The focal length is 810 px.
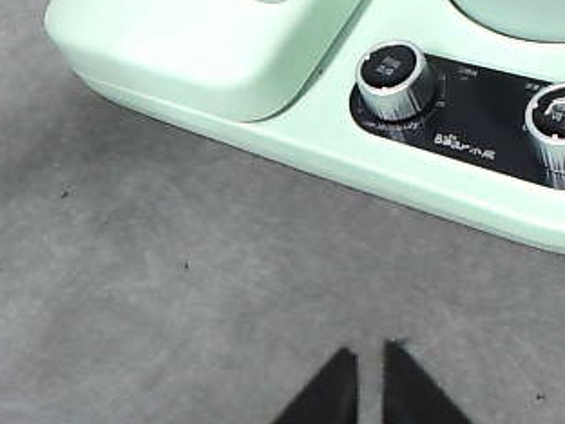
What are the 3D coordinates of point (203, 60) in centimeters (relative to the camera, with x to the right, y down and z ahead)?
(-3.8, -7.3, 39.7)

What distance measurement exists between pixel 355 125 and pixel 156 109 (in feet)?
0.420

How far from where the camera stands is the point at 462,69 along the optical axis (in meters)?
0.369

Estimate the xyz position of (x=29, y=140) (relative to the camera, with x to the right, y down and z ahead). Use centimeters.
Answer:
(-16.4, -4.7, 55.4)

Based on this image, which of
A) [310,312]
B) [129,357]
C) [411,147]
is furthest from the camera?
[129,357]

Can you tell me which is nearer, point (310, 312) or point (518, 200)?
point (518, 200)

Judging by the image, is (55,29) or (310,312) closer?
(310,312)

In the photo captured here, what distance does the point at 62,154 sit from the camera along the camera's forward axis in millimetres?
534

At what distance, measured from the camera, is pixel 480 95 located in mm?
358

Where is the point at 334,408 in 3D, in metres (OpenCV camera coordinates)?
(0.006, 0.024, 0.101)

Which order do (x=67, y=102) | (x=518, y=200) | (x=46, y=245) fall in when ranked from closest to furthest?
(x=518, y=200) → (x=46, y=245) → (x=67, y=102)

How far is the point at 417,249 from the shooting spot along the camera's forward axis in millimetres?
397

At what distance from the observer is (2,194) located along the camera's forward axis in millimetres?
536

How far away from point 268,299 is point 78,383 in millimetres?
108

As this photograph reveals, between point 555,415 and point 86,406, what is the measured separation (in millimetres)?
231

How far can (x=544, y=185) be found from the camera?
1.066 feet

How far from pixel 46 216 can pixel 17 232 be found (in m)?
0.020

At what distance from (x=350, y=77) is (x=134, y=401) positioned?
19.2 centimetres

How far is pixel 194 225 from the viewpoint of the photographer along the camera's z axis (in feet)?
1.513

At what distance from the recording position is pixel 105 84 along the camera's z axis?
462 millimetres

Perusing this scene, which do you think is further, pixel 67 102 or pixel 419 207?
pixel 67 102

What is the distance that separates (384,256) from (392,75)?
9.3cm

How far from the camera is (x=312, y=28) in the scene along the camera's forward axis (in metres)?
0.394
